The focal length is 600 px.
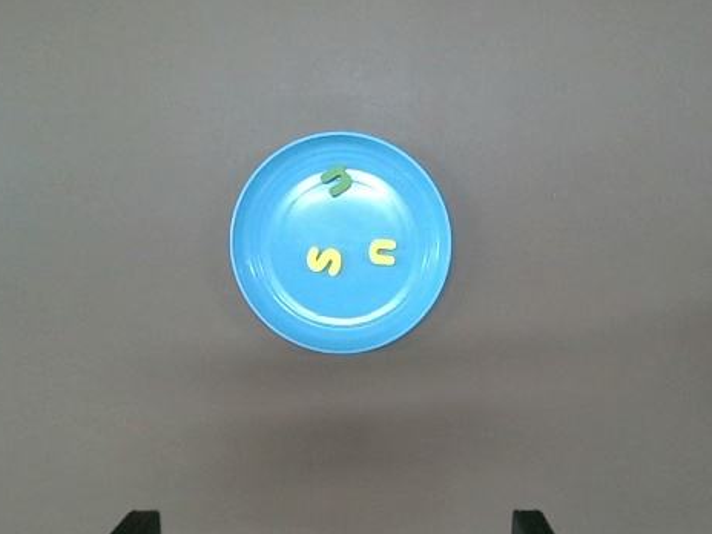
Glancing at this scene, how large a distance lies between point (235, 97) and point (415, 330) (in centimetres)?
27.0

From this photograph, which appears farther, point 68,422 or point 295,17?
point 68,422

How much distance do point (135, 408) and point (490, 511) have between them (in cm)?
36.3

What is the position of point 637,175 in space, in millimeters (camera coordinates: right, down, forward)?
(261, -84, 544)

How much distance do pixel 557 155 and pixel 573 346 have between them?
0.590 ft

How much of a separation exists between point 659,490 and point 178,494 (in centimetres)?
47.8

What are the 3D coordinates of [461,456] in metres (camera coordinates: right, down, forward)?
(0.103, 0.186, 0.570)

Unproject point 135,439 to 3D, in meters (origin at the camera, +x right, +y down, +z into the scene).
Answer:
(-0.215, 0.169, 0.578)

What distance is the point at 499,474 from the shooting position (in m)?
0.571

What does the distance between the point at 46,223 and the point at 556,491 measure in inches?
21.77

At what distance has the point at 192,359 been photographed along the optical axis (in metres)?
0.570

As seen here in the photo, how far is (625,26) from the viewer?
53.5 cm

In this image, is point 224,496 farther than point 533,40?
Yes

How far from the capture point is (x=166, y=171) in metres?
0.556

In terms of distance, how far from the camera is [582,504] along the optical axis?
1.874ft

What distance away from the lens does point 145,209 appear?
55.9 cm

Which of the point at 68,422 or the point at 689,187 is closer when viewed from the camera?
the point at 689,187

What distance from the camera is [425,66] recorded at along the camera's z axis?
54.2 centimetres

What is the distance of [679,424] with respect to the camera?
563 millimetres

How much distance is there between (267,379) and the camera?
570 mm

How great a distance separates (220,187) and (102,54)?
0.157m
